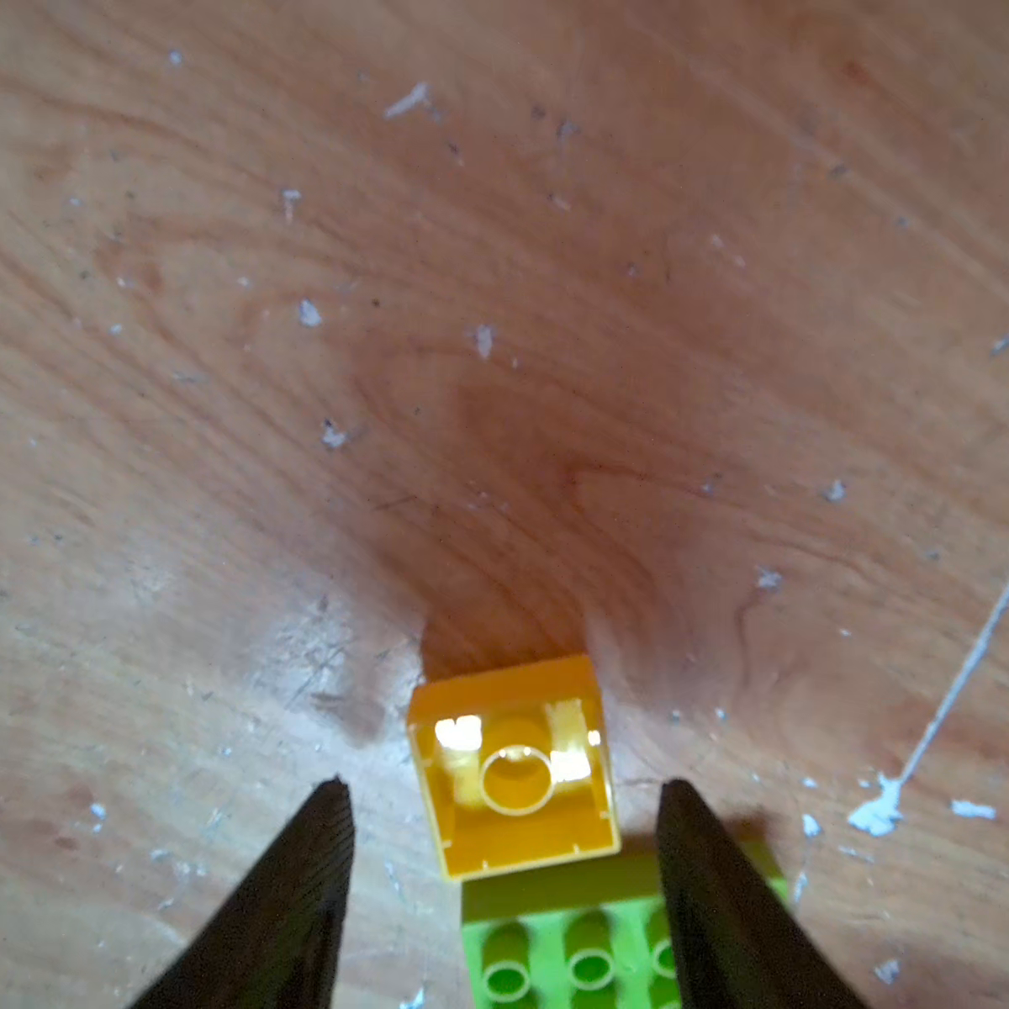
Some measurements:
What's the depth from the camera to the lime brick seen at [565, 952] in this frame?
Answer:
roughly 10.9 centimeters
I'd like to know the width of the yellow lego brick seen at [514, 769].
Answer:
roughly 3.2 centimeters
